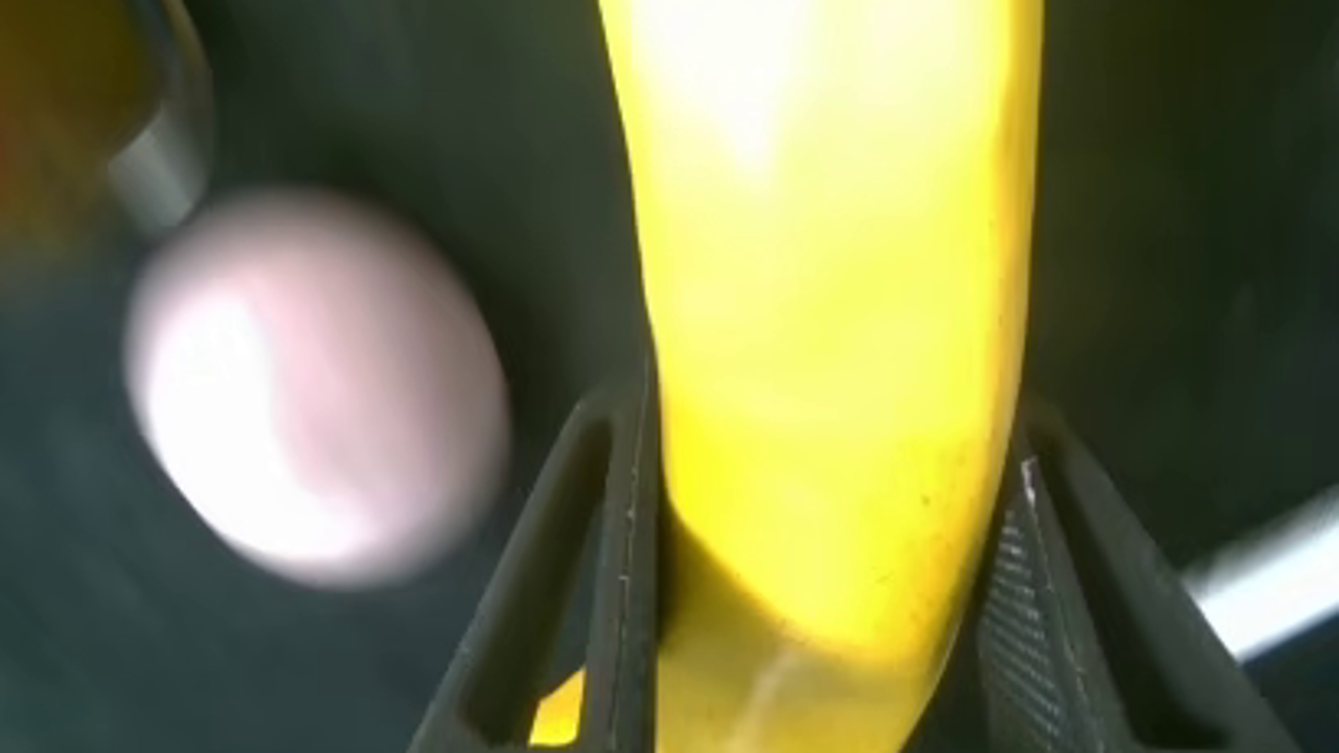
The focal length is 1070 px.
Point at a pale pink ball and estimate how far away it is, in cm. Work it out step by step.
Location: (312, 355)
Opposite edges: (180, 491), (455, 285)
Size in the image = sqrt((455 - 180)^2 + (491 - 285)^2) = 344 px
Actual size ≈ 6.5 cm
Distance = focal length * actual size / size in the image = 1070 * 6.5 / 344 = 20.2 cm
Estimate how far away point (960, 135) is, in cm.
7.9
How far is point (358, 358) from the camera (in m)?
0.187
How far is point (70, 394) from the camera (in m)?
0.248
